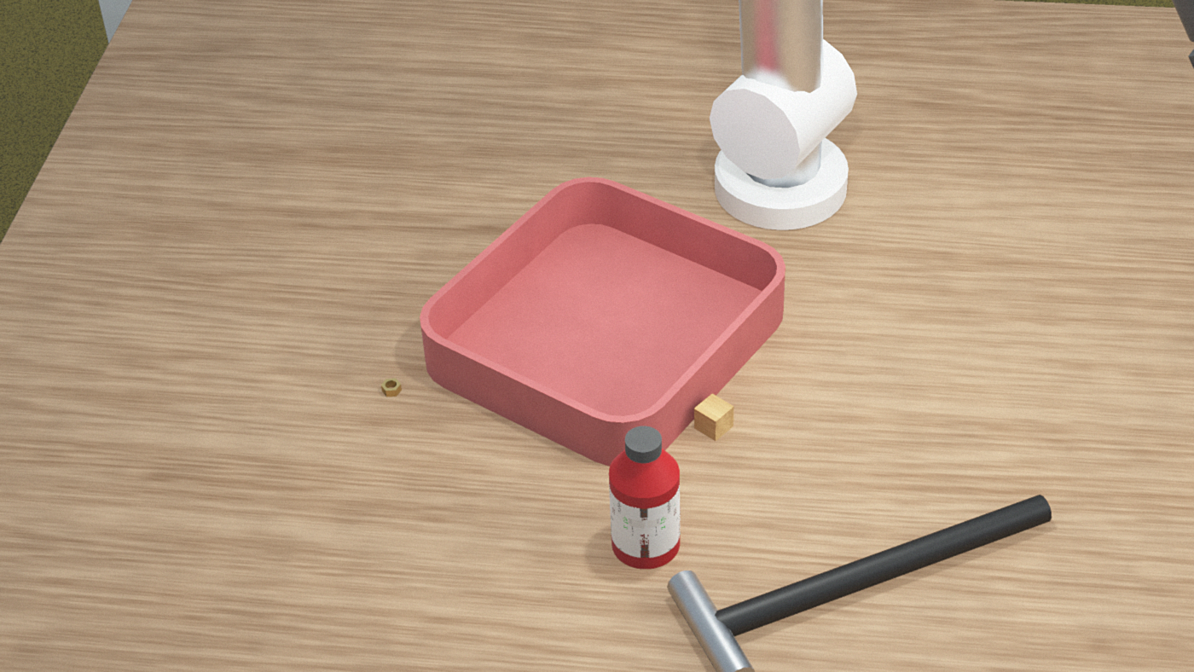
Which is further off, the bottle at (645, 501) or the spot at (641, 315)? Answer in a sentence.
I'd go with the spot at (641, 315).
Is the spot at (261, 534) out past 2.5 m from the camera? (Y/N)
N
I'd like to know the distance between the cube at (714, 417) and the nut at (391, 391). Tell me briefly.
Straight line: 0.30 m.
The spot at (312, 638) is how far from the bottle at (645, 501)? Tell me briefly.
Estimated: 0.30 m.
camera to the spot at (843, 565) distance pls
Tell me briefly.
Somewhere near 1.64 m.
